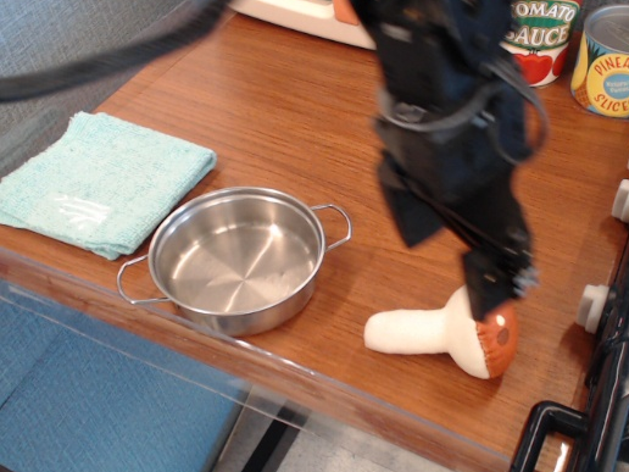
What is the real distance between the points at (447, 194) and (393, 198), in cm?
5.2
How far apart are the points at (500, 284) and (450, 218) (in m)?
0.04
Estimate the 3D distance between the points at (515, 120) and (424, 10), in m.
0.06
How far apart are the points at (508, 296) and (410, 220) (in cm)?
6.1
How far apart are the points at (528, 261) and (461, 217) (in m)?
0.03
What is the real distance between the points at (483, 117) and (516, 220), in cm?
4.1
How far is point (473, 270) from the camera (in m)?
0.30
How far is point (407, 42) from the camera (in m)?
0.25
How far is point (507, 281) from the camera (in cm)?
29.7
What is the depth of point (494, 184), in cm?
29.9
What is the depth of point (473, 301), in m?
0.32
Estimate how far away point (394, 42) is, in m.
0.25
